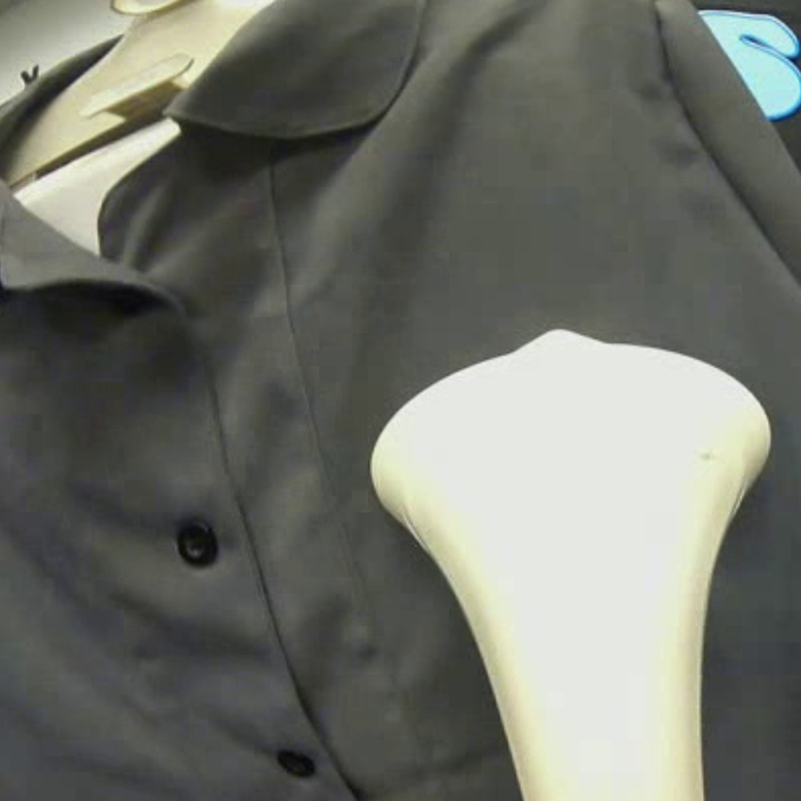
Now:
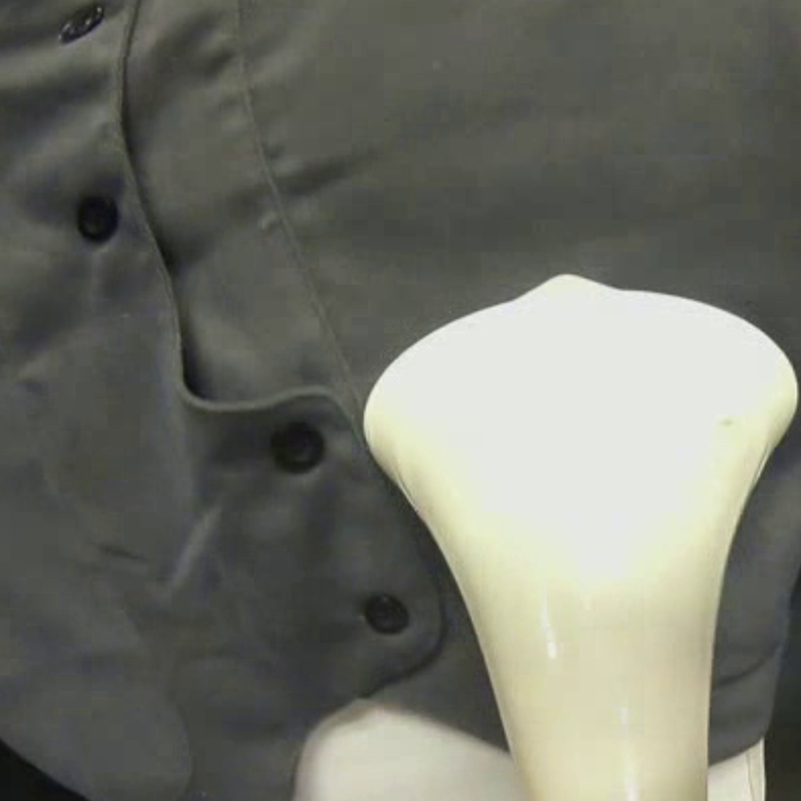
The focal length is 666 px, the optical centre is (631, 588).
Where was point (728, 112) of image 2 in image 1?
[751, 704]
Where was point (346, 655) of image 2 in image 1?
out of view
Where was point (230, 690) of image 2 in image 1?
out of view
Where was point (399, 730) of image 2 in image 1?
out of view
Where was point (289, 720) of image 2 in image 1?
out of view
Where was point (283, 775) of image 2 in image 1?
out of view
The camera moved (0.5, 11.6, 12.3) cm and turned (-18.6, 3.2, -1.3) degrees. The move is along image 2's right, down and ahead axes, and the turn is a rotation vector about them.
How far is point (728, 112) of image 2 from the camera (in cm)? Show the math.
In image 1: (751, 704)
Lens distortion: too large to triangulate
Estimated depth: about 13.3 cm
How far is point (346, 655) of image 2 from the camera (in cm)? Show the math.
In image 1: out of view, so can't triangulate
Estimated depth: about 23.1 cm
